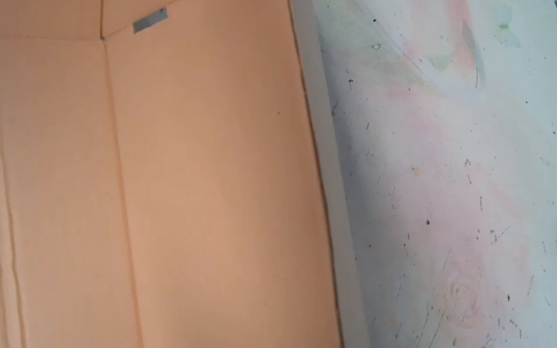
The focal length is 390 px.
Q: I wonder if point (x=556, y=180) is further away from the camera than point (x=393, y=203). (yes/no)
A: yes
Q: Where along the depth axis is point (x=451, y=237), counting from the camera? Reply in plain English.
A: About 27.0 centimeters.
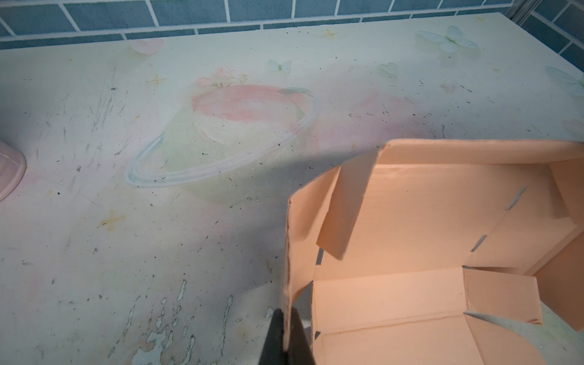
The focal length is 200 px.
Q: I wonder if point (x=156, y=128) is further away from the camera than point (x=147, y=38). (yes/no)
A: no
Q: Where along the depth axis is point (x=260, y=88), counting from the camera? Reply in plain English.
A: About 31.7 centimeters.
